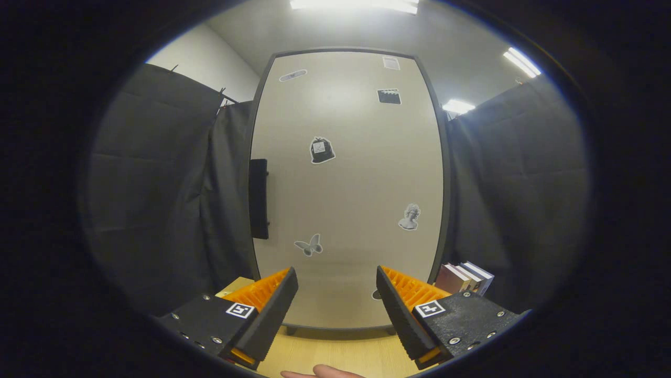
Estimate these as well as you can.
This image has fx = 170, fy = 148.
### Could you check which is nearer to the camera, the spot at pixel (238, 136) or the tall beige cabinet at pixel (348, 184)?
tall beige cabinet at pixel (348, 184)

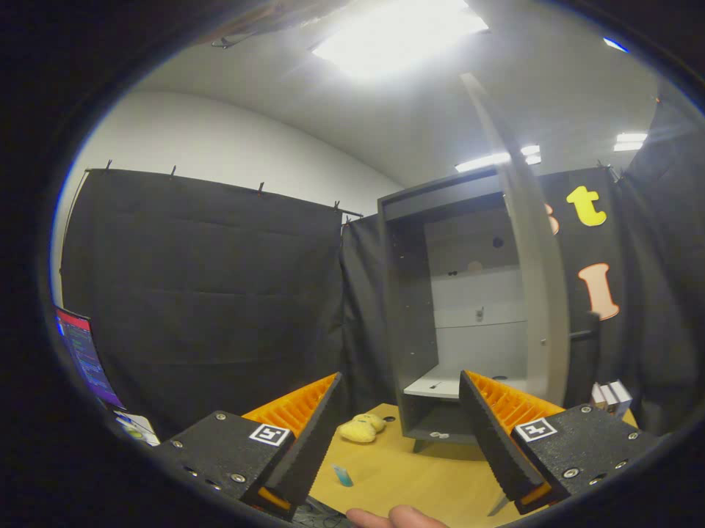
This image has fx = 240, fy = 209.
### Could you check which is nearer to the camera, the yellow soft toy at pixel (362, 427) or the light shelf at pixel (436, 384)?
light shelf

